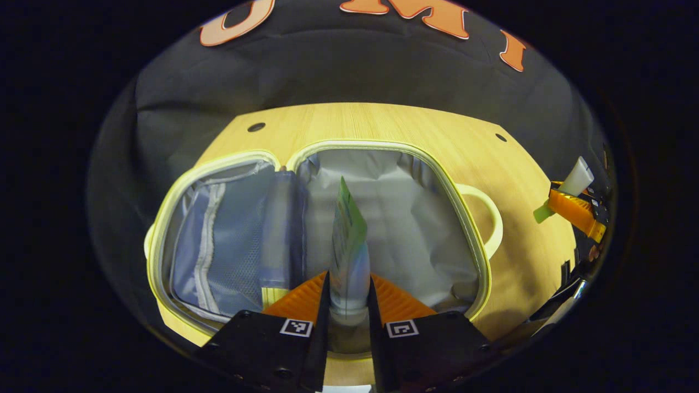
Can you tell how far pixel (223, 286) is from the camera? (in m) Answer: Close to 0.138 m.
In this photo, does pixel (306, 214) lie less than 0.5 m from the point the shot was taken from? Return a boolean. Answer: True
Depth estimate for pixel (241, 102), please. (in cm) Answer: Roughly 42.1 cm.
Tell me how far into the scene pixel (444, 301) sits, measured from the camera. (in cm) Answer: 16.3 cm.
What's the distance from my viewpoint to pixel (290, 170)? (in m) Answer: I'd say 0.212 m.
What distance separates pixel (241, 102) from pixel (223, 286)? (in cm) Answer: Estimated: 58.6 cm.
